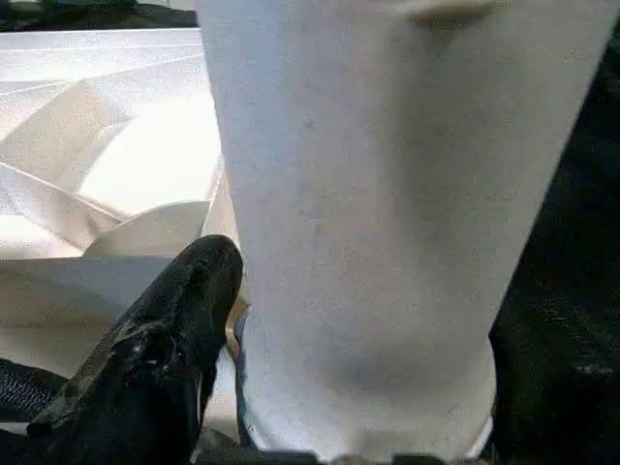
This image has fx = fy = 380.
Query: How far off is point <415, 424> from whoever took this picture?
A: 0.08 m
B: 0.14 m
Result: A
